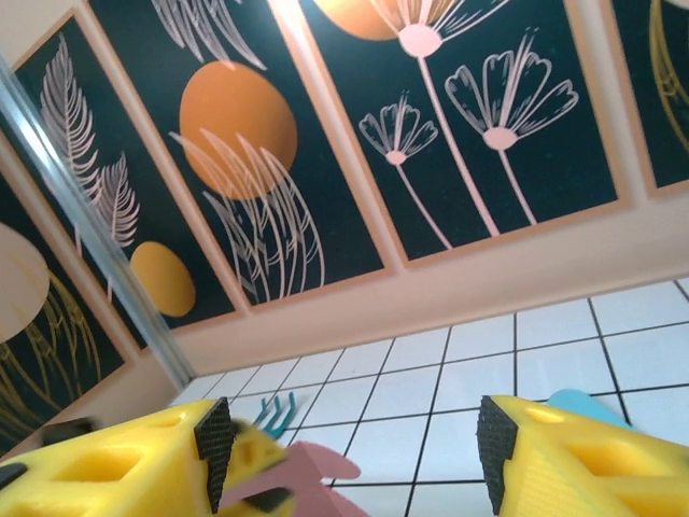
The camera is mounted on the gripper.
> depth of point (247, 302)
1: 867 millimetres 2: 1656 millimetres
1
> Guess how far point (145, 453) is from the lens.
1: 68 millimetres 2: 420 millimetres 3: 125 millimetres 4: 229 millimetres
1
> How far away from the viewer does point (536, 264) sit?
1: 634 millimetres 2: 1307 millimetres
1
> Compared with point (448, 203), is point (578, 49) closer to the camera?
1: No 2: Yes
2
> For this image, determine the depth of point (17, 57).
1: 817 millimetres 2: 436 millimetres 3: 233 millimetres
1
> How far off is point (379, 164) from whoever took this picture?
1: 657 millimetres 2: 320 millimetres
1
